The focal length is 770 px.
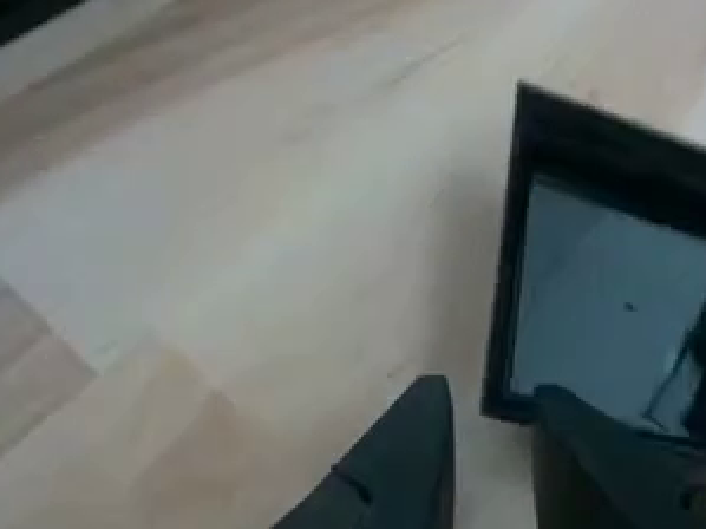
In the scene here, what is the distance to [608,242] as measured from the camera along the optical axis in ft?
0.46

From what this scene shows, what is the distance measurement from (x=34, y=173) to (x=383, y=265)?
0.183 ft

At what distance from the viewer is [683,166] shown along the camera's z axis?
0.14 m

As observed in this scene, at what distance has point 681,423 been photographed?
12.8 centimetres

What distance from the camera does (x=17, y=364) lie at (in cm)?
10.9

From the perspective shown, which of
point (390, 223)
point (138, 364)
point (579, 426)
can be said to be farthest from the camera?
point (390, 223)

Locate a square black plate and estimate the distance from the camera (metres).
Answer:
[662, 298], 0.137 metres

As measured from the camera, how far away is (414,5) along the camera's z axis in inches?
6.18

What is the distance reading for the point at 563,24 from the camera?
0.17 meters

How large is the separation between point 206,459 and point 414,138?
68 millimetres

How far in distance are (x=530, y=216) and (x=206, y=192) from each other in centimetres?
5.7

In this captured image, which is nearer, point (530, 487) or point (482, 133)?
point (530, 487)

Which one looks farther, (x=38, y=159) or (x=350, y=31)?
(x=350, y=31)

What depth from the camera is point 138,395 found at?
4.38 inches

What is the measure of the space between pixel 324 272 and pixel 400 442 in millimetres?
47

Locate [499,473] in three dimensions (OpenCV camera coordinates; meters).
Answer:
(0.023, 0.033, 0.118)

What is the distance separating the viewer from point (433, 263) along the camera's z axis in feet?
0.43

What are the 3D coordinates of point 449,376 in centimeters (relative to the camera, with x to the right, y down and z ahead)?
(1.6, 1.8, 12.4)
